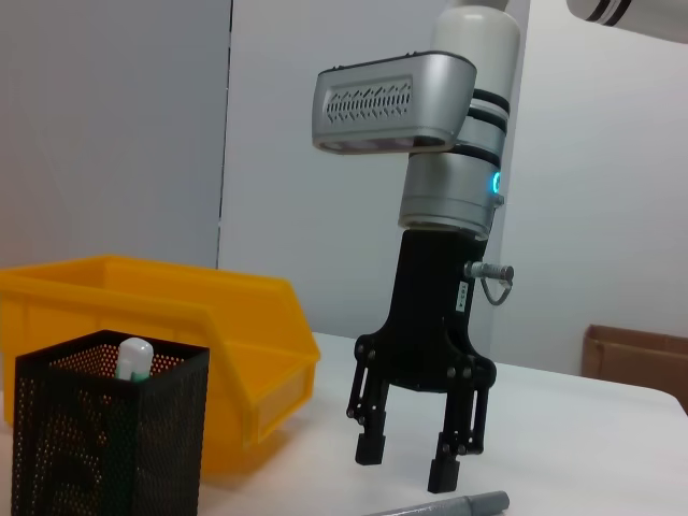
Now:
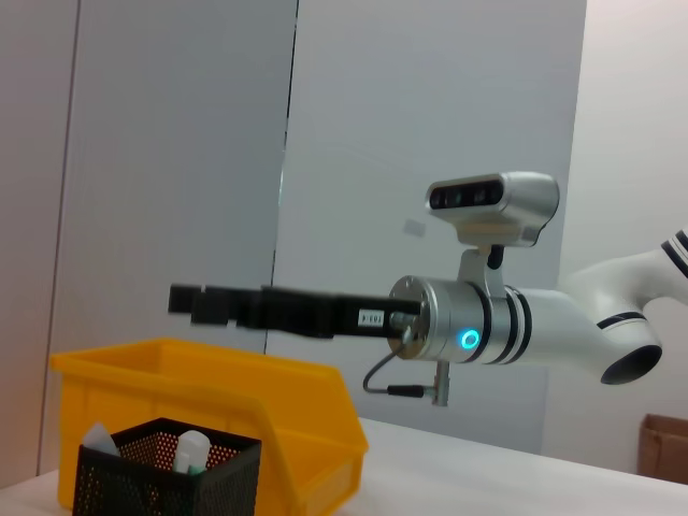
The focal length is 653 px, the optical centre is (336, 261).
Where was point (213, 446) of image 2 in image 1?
[159, 355]
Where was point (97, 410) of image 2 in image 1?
[38, 325]
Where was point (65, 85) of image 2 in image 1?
out of view
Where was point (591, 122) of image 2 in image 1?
[546, 35]
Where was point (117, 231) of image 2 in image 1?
[51, 143]
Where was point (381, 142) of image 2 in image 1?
[331, 50]
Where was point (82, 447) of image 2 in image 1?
[18, 360]
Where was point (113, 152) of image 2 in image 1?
[40, 55]
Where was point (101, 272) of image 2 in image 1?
[36, 186]
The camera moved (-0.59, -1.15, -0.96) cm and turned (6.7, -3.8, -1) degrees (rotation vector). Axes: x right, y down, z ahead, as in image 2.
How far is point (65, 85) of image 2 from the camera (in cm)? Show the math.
In image 1: out of view, so can't triangulate
Estimated depth: about 56.2 cm
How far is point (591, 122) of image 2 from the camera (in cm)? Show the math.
In image 1: (546, 35)
Lens distortion: small
Corrected for the turn = (546, 35) rotated by (-6.7, 3.8, 1) degrees = (590, 117)
Parallax in y = 117 - 122 = -5 px, too small to triangulate
Estimated depth: about 248.7 cm
